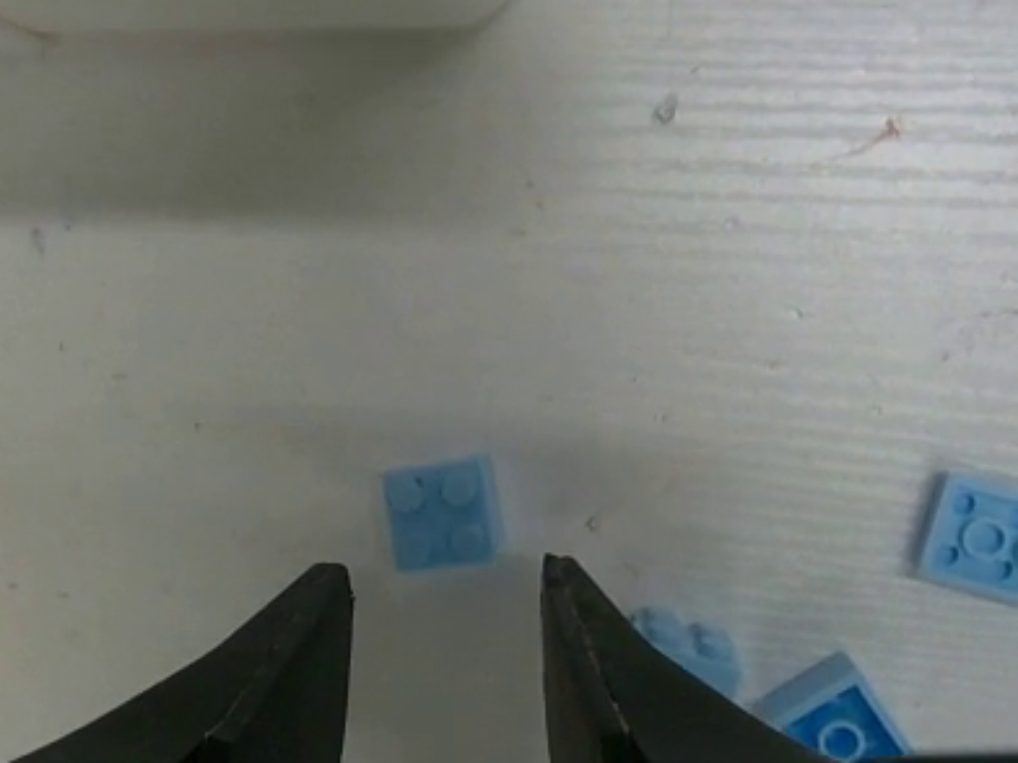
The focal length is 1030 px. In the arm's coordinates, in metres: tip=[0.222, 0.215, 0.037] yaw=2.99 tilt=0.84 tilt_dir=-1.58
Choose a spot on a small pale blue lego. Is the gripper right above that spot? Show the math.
Small pale blue lego: at (442, 507)
Going straight down, the gripper lands at: (459, 571)
Error right in the image ≈ -0.002 m
Error up in the image ≈ 0.010 m
Image right, in the arm's axes = (cos(yaw), sin(yaw)) = (cos(2.99), sin(2.99)) = (-0.989, 0.151)
Image up, in the arm's axes = (-sin(yaw), cos(yaw)) = (-0.151, -0.989)
Move = error right × image right + error up × image up = -0.002 × (-0.989, 0.151) + 0.010 × (-0.151, -0.989) = (0.000, -0.010) m
New position = tip + move = (0.222, 0.215) + (0.000, -0.010) = (0.222, 0.205) m
Distance to move = √(0.000² + (-0.010)²) = 0.010 m
Lined up (within 0.02 m)? 0.010 < 0.02, so yes
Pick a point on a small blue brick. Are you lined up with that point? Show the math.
Small blue brick: at (1008, 546)
Going straight down, the gripper lands at: (459, 571)
Error right in the image ≈ 0.081 m
Error up in the image ≈ 0.003 m
Image right, in the arm's axes = (cos(yaw), sin(yaw)) = (cos(2.99), sin(2.99)) = (-0.989, 0.151)
Image up, in the arm's axes = (-sin(yaw), cos(yaw)) = (-0.151, -0.989)
Move = error right × image right + error up × image up = 0.081 × (-0.989, 0.151) + 0.003 × (-0.151, -0.989) = (-0.081, 0.009) m
New position = tip + move = (0.222, 0.215) + (-0.081, 0.009) = (0.141, 0.224) m
Distance to move = √((-0.081)² + 0.009²) = 0.081 m
Lined up (within 0.02 m)? 0.081 ≥ 0.02, so no
